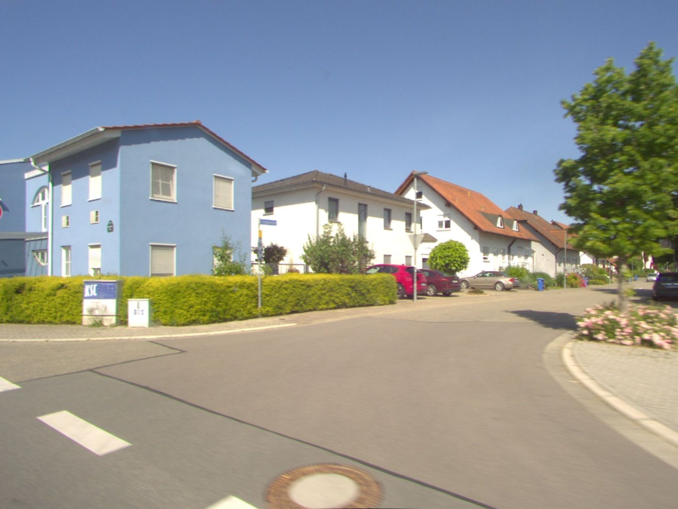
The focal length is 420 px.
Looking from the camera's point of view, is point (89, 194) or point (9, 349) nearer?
point (9, 349)

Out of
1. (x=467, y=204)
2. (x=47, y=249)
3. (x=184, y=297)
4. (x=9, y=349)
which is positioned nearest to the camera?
(x=9, y=349)

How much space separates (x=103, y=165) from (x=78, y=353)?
368 inches

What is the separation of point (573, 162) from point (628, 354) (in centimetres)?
436

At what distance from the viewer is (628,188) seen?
25.9ft

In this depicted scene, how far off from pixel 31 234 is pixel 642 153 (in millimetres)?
24284

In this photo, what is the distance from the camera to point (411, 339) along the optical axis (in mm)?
8620

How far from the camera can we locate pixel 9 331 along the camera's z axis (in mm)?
10770

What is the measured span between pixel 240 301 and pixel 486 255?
2921cm

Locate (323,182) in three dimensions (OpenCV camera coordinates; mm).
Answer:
(-826, -3904, 23796)

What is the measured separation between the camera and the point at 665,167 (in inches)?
302

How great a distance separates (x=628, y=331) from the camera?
7794mm

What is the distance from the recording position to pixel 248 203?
18.2 m

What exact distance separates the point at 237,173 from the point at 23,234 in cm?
1151

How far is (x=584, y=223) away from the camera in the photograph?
365 inches

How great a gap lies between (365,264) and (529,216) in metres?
53.1

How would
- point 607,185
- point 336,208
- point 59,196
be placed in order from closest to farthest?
point 607,185 < point 59,196 < point 336,208

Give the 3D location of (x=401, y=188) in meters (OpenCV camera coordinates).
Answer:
(5.98, -5.99, 39.36)

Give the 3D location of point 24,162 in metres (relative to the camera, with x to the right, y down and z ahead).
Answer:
(-15.02, -4.20, 20.97)

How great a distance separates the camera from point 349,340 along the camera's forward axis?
8694 millimetres

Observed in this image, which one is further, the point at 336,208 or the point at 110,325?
the point at 336,208

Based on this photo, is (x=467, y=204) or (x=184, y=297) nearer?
(x=184, y=297)

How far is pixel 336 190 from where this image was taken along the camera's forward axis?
73.2ft
